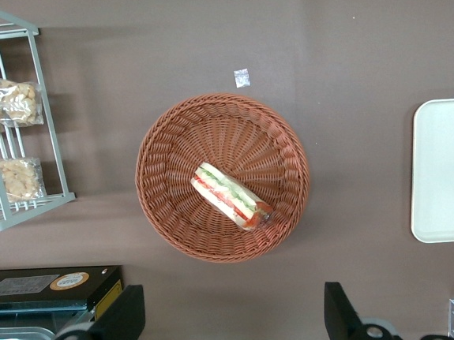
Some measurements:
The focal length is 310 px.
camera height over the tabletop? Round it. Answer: It's 56 centimetres up.
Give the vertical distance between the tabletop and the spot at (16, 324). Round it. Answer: Its height is 13 centimetres.
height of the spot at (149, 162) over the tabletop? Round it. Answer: Its height is 4 centimetres.
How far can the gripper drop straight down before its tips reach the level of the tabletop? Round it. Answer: I'd estimate 41 centimetres.
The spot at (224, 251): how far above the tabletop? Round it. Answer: It's 4 centimetres up.
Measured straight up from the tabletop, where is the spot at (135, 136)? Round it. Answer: It's 0 centimetres up.
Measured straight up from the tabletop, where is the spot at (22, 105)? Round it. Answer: It's 9 centimetres up.
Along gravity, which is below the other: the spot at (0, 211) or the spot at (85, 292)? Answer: It's the spot at (85, 292).
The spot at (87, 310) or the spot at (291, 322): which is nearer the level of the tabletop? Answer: It's the spot at (291, 322).
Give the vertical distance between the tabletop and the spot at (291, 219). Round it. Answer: It's 6 centimetres up.
